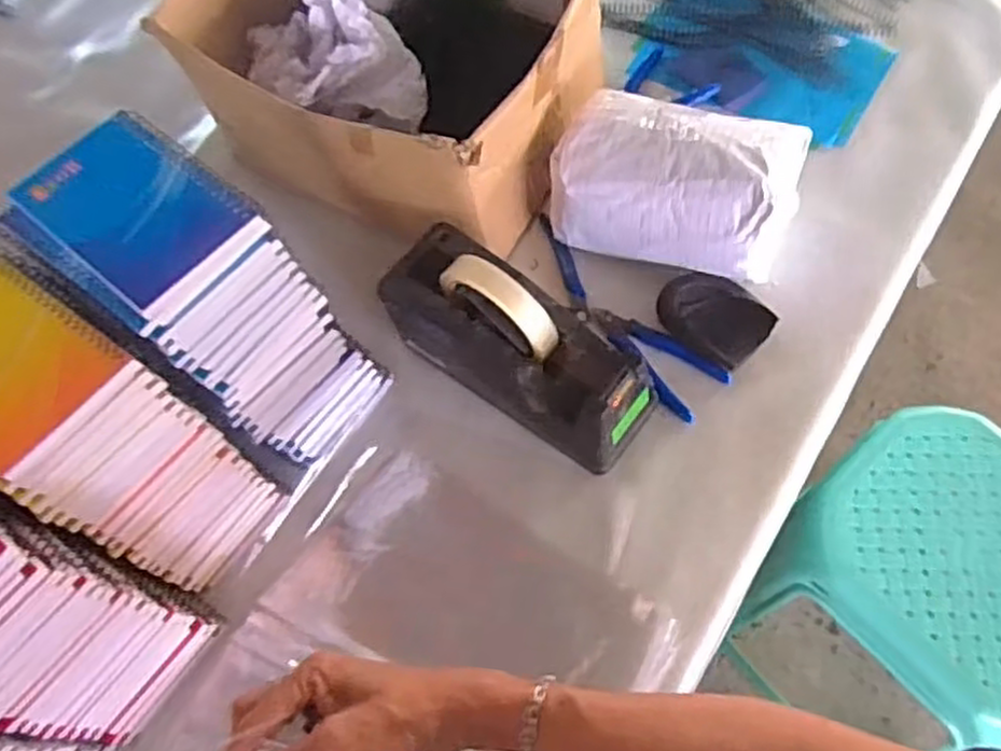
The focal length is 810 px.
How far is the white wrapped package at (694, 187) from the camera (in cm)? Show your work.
Endpoints: (549, 161), (796, 210)
Actual size ~ 20.5 cm
Apparent size = sqrt((796 - 549)**2 + (210 - 161)**2) = 252 px
Distance from the camera = focal length * actual size / apparent size = 810 * 20.5 / 252 = 65.9 cm
